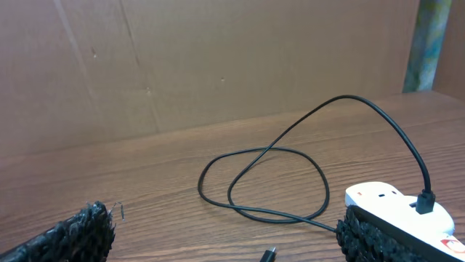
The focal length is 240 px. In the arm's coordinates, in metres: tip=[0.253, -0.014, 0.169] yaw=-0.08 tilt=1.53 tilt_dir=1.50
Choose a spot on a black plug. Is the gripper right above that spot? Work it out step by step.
Black plug: pixel (426, 197)
Where the gripper would land: below the picture
Error right in the picture ≈ 0.118 m
Error up in the picture ≈ 0.046 m
Picture right, in the arm's axes = (cos(yaw), sin(yaw)) = (cos(-0.08), sin(-0.08)) = (0.997, -0.080)
Picture up, in the arm's axes = (-sin(yaw), cos(yaw)) = (0.080, 0.997)
Move = error right * picture right + error up * picture up = 0.118 * (0.997, -0.080) + 0.046 * (0.080, 0.997) = (0.121, 0.036) m
New position = tip + move = (0.253, -0.014) + (0.121, 0.036) = (0.374, 0.022) m
Distance to move = sqrt(0.121^2 + 0.036^2) = 0.126 m
Lined up (within 0.02 m)? 0.126 >= 0.02, so no
